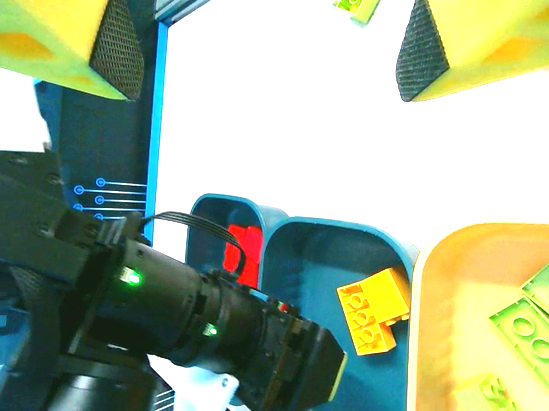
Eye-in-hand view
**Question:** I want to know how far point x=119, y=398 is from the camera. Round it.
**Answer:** ~15 cm.

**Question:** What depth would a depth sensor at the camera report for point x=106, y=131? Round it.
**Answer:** ~68 cm.

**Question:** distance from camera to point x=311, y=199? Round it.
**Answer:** ~39 cm.

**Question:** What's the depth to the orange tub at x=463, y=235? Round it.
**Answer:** ~23 cm.

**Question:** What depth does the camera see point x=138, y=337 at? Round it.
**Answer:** ~17 cm.

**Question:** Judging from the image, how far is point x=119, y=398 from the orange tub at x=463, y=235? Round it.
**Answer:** ~22 cm.

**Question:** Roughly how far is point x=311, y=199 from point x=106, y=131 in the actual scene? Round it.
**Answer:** ~50 cm.

